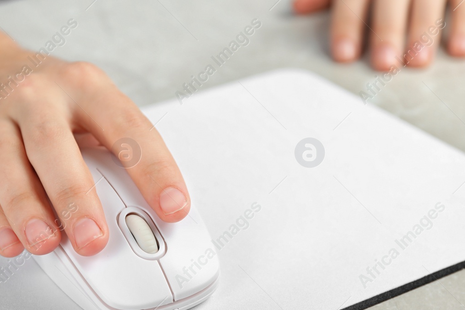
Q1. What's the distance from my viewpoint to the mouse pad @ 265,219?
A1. Around 40.7 cm.

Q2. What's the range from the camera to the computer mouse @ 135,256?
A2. About 35.0 cm from the camera.

